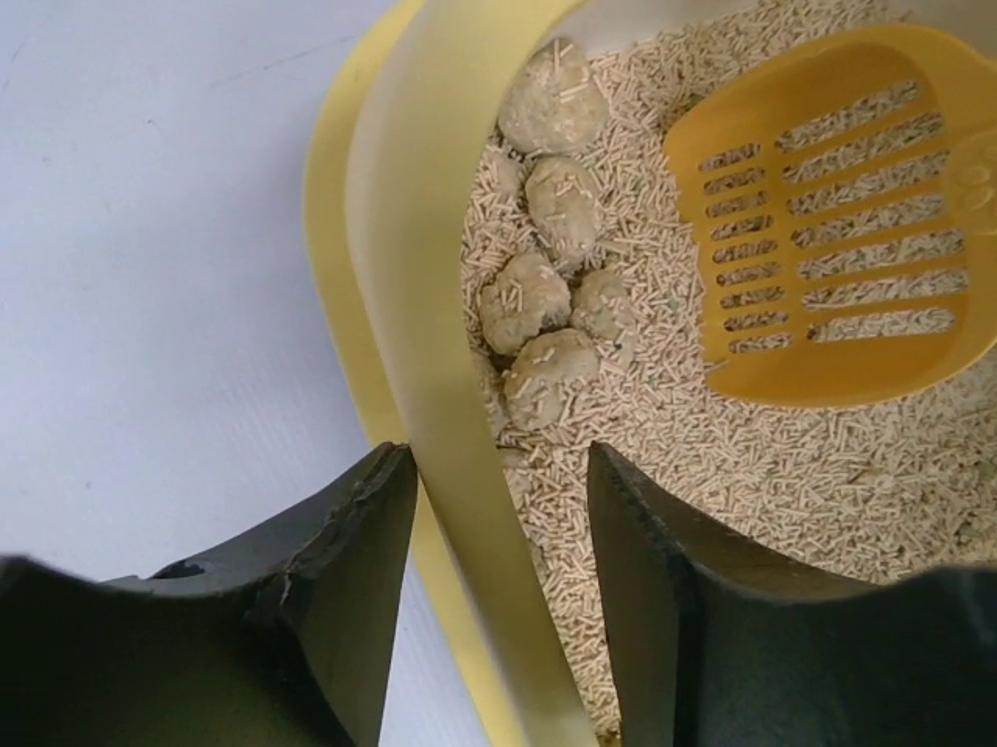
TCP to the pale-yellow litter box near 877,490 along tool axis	4.4 centimetres
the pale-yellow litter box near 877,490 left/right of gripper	right
